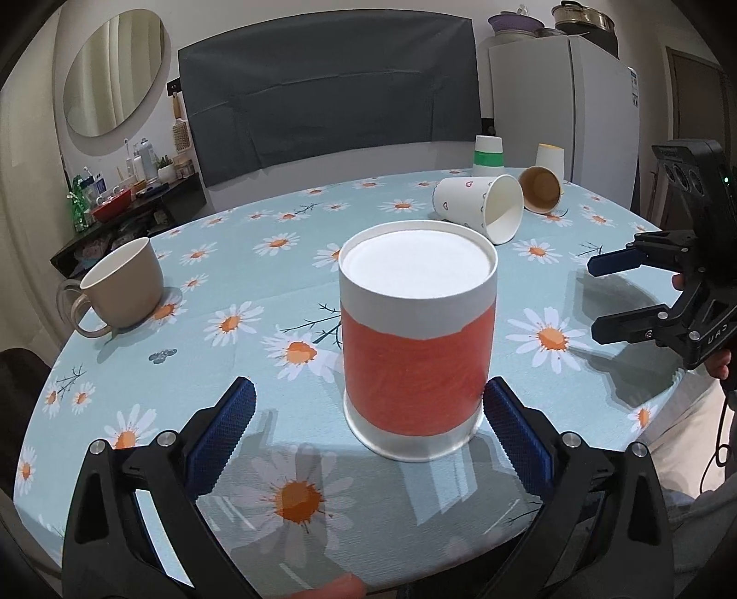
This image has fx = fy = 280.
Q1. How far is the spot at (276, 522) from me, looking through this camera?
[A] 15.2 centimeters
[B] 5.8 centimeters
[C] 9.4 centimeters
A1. [C]

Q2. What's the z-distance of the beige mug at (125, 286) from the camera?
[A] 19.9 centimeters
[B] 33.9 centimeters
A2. [A]

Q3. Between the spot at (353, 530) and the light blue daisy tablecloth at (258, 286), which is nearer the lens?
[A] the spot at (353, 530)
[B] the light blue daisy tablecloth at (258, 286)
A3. [A]

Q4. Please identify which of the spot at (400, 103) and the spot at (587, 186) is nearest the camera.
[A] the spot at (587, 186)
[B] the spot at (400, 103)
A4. [A]

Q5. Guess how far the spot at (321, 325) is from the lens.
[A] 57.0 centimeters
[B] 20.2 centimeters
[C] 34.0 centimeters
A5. [B]

